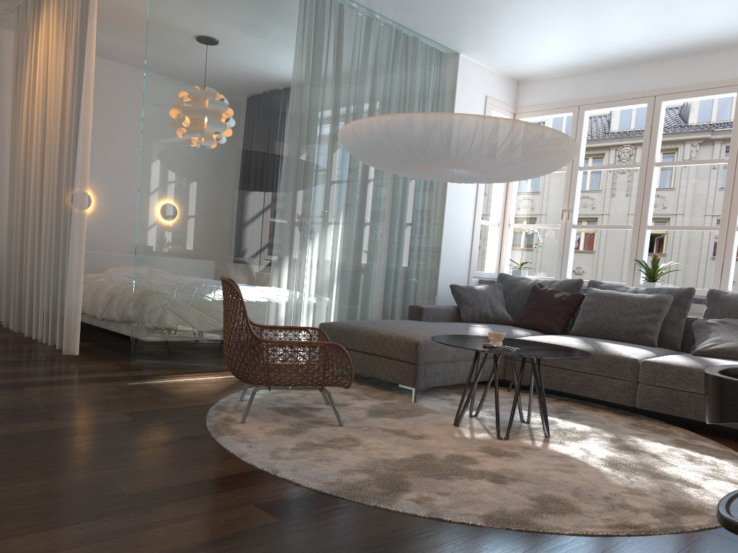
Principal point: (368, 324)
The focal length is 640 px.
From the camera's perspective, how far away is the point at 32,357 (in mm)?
4494

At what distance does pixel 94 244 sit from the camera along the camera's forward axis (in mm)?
6865

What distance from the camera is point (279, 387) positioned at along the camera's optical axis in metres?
3.18

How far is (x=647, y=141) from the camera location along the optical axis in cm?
542

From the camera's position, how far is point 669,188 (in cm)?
5766

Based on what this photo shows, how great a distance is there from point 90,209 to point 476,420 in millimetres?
5097

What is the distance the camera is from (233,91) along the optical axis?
4.13 m

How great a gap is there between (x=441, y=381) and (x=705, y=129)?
61.2 metres

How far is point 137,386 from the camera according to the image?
12.6 feet

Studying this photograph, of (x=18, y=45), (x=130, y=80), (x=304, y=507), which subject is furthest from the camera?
(x=130, y=80)

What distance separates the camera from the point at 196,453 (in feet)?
8.67

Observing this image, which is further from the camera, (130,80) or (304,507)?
(130,80)

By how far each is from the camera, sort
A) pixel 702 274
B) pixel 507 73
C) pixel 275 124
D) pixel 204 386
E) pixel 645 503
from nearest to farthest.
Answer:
1. pixel 645 503
2. pixel 204 386
3. pixel 275 124
4. pixel 507 73
5. pixel 702 274

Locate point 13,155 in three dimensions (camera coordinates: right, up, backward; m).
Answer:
(-3.01, 1.43, -5.40)

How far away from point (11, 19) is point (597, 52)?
17.1ft

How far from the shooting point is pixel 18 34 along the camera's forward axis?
5337 millimetres

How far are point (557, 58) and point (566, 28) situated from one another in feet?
2.26

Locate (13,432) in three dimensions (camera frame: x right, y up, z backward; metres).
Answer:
(-1.52, -0.46, -2.72)

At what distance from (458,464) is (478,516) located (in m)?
0.59

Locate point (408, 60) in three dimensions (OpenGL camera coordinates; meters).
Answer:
(0.32, 2.16, -5.22)

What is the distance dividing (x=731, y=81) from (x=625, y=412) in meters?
2.81

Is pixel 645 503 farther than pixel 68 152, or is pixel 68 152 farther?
pixel 68 152
